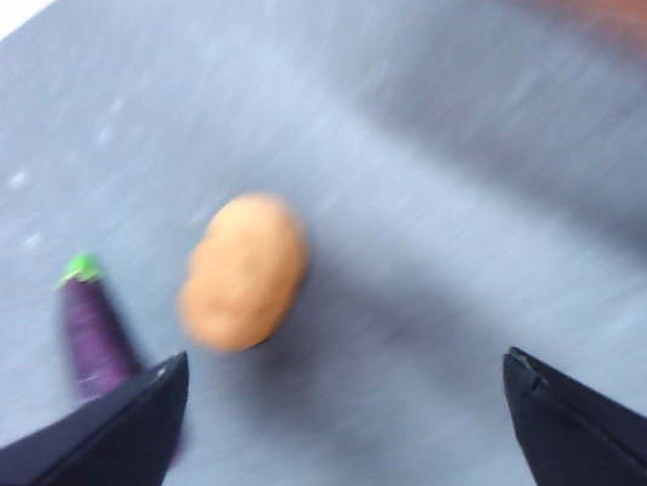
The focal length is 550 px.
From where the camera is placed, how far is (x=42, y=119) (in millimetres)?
516

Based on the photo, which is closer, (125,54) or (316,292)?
(316,292)

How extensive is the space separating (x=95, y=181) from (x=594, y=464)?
448 millimetres

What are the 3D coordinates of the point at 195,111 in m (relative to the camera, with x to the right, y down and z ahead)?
(-0.105, -0.108, 0.460)

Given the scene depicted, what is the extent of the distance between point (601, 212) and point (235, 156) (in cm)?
25.8

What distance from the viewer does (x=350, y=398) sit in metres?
0.111

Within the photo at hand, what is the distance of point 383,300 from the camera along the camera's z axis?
33.0 centimetres

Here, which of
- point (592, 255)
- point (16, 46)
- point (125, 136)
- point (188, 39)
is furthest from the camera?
point (16, 46)

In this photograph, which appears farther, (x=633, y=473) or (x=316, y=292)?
(x=316, y=292)

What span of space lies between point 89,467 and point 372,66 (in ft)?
1.274

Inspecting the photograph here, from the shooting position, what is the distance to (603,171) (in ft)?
1.046

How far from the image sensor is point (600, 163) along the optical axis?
0.322 m

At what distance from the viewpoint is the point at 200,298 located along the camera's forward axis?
308mm

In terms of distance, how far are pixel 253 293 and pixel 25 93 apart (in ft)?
1.257

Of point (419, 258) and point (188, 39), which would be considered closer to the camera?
point (419, 258)

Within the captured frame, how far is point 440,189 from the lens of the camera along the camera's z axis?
1.153 ft

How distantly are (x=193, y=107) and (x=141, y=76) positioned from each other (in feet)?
0.252

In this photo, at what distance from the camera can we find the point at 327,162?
392 millimetres

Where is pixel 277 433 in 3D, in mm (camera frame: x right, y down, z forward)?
(-8, 31, 90)

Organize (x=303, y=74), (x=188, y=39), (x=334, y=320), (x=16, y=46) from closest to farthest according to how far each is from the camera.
(x=334, y=320) → (x=303, y=74) → (x=188, y=39) → (x=16, y=46)

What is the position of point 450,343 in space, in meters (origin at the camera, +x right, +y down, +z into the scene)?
(0.072, 0.057, 0.305)

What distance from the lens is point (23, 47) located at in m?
0.581

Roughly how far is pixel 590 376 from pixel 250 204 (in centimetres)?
20.9
